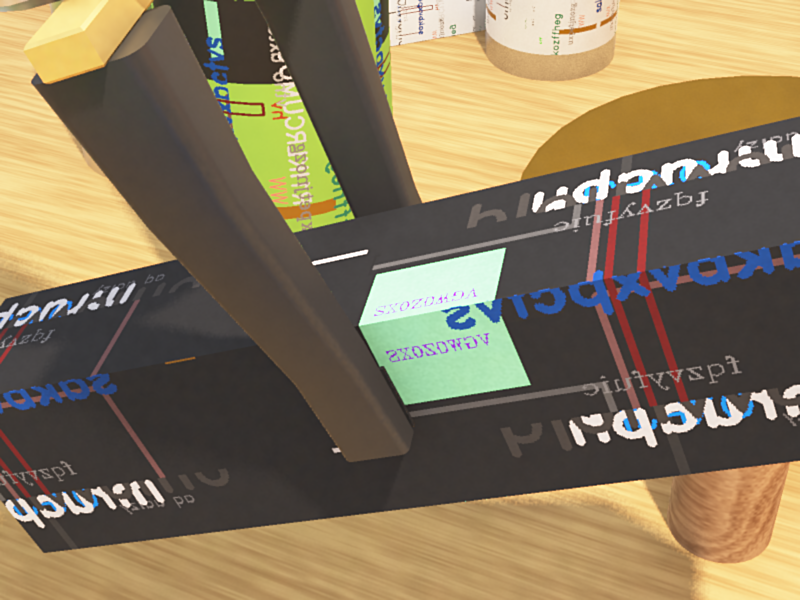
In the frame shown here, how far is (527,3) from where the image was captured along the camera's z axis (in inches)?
23.19

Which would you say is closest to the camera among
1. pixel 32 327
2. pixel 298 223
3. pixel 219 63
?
pixel 32 327

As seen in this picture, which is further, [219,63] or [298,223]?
[298,223]

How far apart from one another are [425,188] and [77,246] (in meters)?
0.156

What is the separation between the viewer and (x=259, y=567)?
36.7 centimetres

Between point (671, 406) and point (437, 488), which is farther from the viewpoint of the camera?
point (437, 488)

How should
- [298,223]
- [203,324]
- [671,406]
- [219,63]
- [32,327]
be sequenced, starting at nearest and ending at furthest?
[671,406] < [203,324] < [32,327] < [219,63] < [298,223]

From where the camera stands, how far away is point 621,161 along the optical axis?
0.221 metres

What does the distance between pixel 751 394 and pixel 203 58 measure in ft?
0.706

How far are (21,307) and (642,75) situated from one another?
0.421 m

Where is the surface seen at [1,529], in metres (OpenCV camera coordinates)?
(-0.130, 0.075, 0.382)

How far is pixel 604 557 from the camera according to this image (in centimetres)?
36.6

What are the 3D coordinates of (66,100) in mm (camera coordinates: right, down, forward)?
(-46, -27, 160)

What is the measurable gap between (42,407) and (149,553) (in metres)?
0.143

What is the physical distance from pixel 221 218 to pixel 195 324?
6.5 cm

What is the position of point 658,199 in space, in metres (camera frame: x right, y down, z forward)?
(0.045, -0.018, 0.206)

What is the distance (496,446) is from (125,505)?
8.7 cm

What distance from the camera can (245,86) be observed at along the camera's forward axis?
358 millimetres

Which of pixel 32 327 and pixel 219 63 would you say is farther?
pixel 219 63

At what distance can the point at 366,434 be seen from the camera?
21.4 centimetres

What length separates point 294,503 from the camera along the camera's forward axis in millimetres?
246

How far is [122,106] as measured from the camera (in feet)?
0.524

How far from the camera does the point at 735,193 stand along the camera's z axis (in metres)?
0.199
